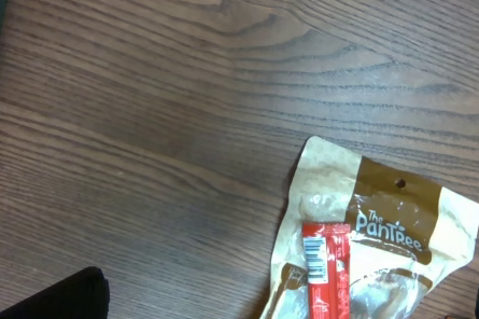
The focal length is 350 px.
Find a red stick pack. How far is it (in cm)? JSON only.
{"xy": [326, 286], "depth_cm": 24.5}
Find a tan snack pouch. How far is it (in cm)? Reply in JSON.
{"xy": [394, 227], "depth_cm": 25.2}
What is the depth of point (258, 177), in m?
0.265
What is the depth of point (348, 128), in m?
0.263
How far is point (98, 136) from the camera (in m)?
0.254
